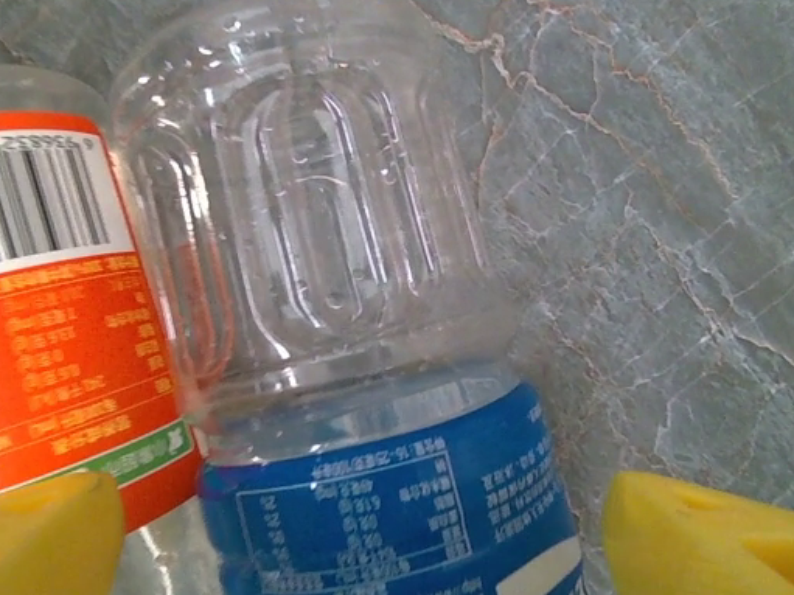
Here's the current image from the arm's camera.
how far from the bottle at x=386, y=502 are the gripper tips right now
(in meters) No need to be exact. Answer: 0.01
